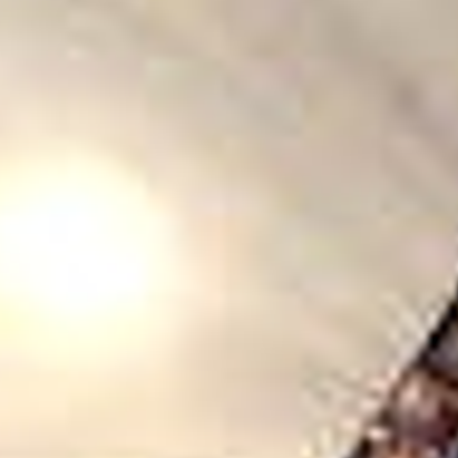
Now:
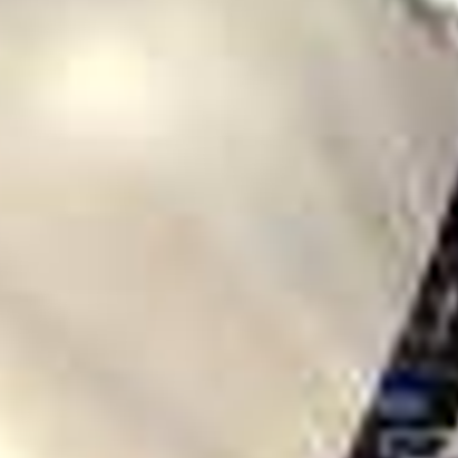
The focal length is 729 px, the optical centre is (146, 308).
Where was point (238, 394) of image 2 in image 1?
[437, 39]
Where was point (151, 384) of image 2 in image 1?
[355, 4]
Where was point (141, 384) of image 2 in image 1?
[346, 2]
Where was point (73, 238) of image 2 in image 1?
out of view
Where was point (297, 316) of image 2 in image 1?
out of view
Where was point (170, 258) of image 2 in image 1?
out of view
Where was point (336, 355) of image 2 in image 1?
out of view
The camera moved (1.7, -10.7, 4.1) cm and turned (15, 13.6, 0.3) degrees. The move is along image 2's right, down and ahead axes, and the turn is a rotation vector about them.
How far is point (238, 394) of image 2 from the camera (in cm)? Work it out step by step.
Same point in image 1: (437, 39)
Lens distortion: too large to triangulate
Depth ≈ 46.7 cm
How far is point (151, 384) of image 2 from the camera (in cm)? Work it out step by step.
Same point in image 1: (355, 4)
Lens distortion: too large to triangulate
Depth ≈ 40.2 cm
